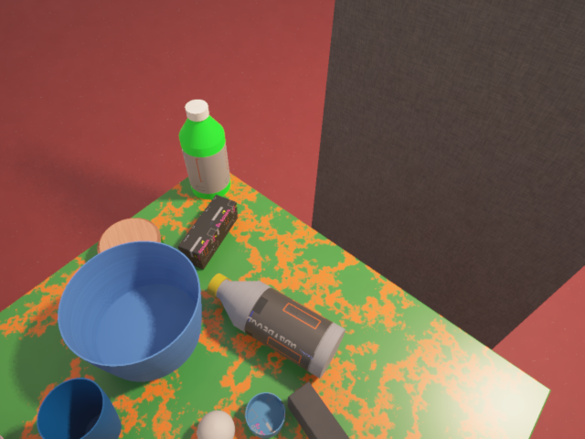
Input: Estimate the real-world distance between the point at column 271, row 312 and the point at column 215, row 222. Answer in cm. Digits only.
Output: 17.0
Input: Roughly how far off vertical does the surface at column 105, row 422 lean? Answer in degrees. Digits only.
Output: 4
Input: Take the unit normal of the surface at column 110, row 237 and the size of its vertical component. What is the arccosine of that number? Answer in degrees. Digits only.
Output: 0
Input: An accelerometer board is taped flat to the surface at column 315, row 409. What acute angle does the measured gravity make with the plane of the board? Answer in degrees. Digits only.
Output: 90
